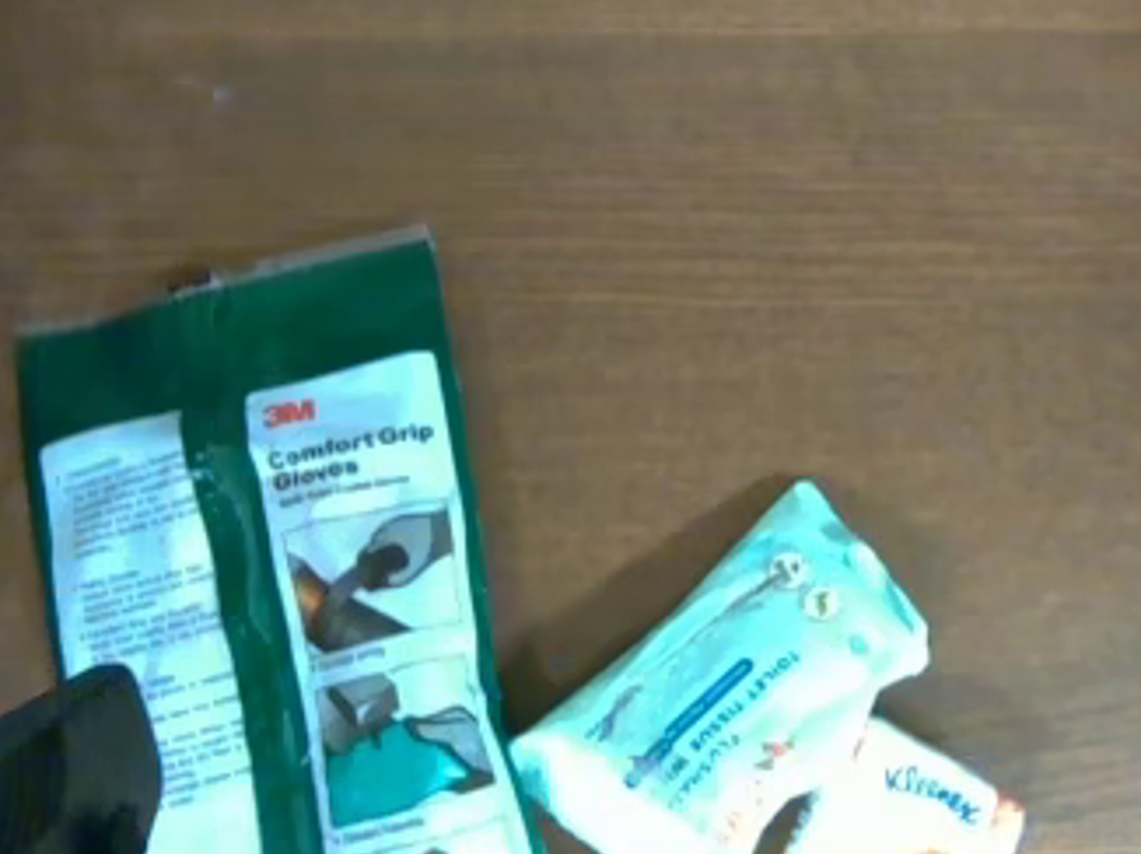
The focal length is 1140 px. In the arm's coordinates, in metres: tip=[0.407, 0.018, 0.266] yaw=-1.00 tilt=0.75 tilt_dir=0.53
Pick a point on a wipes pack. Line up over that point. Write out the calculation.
Wipes pack: pixel (712, 726)
Spot straight below the gripper: (678, 680)
Offset right in the picture: about 0.010 m
Offset up in the picture: about -0.011 m
Picture right, in the arm's axes = (cos(yaw), sin(yaw)) = (cos(-1.00), sin(-1.00)) = (0.540, -0.841)
Picture up, in the arm's axes = (-sin(yaw), cos(yaw)) = (0.841, 0.540)
Move = offset right * picture right + offset up * picture up = 0.010 * (0.540, -0.841) + (-0.011) * (0.841, 0.540) = (-0.004, -0.014) m
Target = tip + move = (0.407, 0.018) + (-0.004, -0.014) = (0.403, 0.004) m
Distance to move = sqrt((-0.004)^2 + (-0.014)^2) = 0.015 m
Lined up before the move (within 0.02 m)? 0.015 < 0.02, so yes
